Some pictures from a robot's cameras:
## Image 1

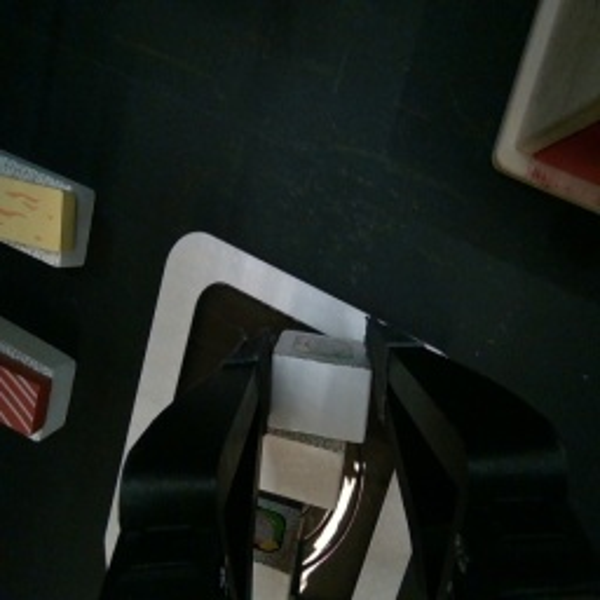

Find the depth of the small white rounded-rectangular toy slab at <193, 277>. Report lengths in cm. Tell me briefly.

It's 20 cm away.

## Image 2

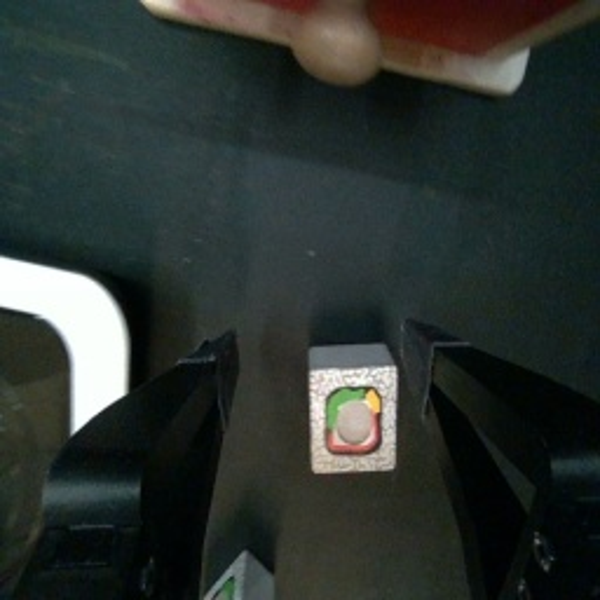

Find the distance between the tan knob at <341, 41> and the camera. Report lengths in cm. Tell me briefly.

That's 8 cm.

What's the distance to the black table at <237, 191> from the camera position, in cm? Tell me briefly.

Looks like 15 cm.

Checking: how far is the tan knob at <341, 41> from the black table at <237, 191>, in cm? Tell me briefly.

approx 7 cm

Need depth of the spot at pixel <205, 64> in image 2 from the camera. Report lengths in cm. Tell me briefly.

Roughly 14 cm.

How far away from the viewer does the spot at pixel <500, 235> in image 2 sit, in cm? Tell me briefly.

Looks like 15 cm.

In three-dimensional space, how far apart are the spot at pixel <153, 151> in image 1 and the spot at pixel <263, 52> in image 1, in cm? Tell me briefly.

8 cm

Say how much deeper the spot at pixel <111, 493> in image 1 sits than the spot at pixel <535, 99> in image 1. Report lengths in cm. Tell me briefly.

By about 6 cm.

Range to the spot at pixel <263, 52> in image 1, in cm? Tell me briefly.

Estimated at 20 cm.

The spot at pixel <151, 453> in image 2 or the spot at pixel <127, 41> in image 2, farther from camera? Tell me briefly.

The spot at pixel <127, 41> in image 2 lies farther out.

